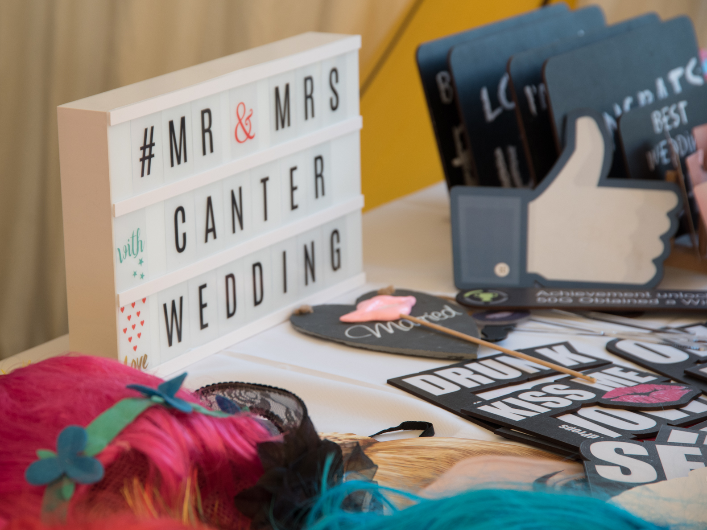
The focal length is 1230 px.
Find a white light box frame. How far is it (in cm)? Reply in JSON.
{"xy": [205, 184], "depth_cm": 111.9}
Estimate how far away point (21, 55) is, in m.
1.854
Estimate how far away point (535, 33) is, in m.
1.459
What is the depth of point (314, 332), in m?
1.182
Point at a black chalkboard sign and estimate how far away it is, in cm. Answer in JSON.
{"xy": [445, 92], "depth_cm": 142.7}
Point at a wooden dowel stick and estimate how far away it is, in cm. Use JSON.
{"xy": [498, 347], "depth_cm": 112.7}
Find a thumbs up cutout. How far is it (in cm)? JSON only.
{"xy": [566, 223], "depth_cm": 127.9}
